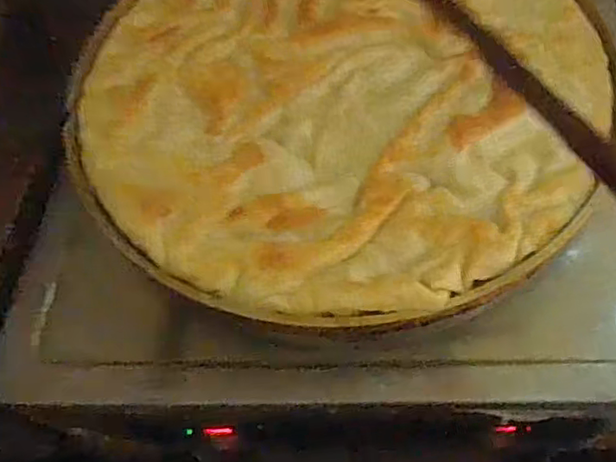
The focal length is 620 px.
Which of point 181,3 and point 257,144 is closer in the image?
point 257,144

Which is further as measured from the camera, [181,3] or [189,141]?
[181,3]

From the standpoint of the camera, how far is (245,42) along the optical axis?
2.226 feet

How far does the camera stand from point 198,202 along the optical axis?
1.907ft

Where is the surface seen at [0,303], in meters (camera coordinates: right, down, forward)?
(-0.287, 0.068, 0.645)

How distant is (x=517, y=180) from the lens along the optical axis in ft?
1.757

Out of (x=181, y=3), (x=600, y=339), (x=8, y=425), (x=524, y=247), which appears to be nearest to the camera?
(x=524, y=247)

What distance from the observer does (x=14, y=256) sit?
65.7 centimetres

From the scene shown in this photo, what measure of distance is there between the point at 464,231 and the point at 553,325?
0.152 meters

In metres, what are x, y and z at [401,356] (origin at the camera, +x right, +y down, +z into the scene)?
(0.095, 0.126, 0.615)

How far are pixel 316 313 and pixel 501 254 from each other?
16.1cm

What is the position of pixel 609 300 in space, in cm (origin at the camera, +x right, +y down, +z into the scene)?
(29.0, 6.7, 55.8)

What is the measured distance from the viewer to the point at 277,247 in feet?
1.819

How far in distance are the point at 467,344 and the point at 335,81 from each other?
298 millimetres

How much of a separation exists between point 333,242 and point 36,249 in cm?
31.6

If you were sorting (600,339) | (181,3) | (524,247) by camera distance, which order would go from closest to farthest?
(524,247) → (600,339) → (181,3)

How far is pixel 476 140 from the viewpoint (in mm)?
560

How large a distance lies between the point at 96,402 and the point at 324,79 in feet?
1.335

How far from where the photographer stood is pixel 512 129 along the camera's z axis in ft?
1.830

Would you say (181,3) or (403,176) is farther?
(181,3)

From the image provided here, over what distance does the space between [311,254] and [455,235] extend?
0.126 meters

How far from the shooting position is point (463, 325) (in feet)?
1.989

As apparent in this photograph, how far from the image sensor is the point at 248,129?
62.2 cm
